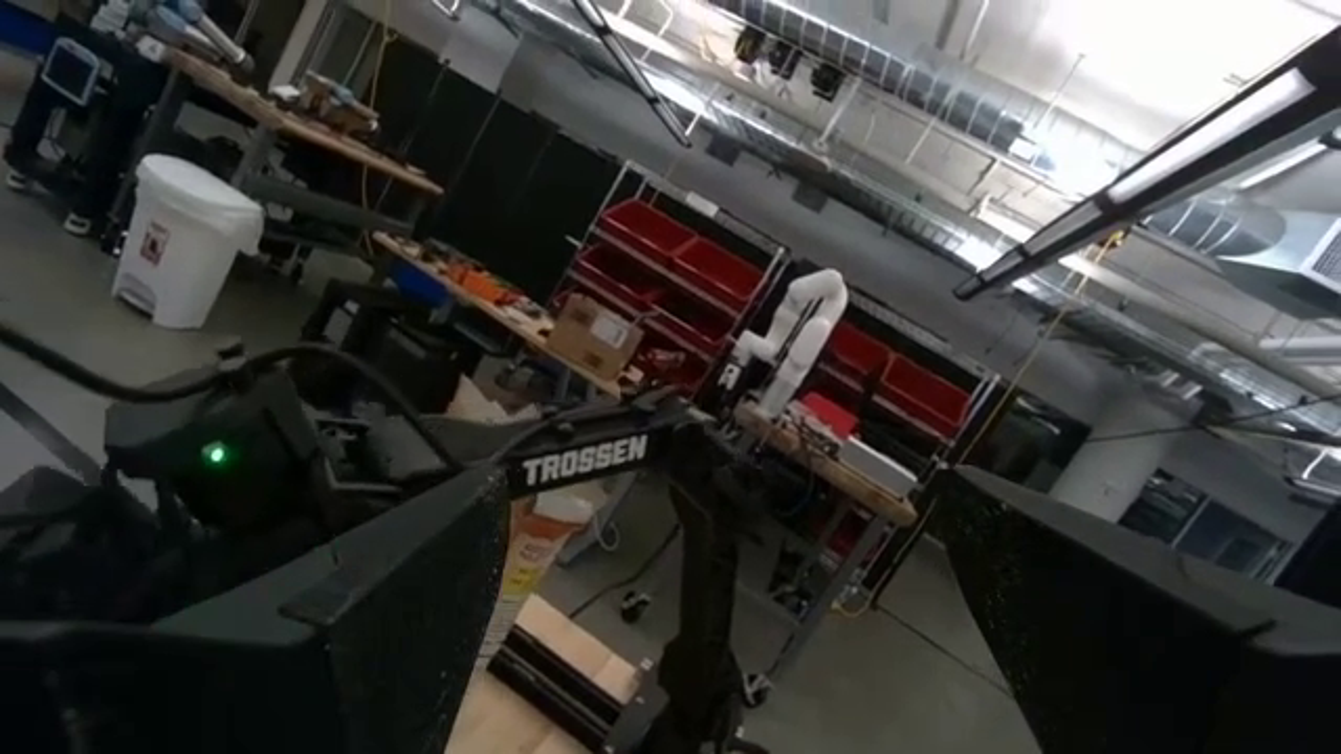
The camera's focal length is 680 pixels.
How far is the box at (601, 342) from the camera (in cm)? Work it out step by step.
Actual span ≈ 36.0 cm
Opposite edges: (557, 317), (630, 359)
Apparent span = √((630 - 557)² + (359 - 317)²) = 84 px
Depth = focal length × actual span / apparent span = 680 × 36.0 / 84 = 291.4 cm
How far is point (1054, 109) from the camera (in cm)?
345.8
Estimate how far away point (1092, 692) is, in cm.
7.5
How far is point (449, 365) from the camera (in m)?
3.036
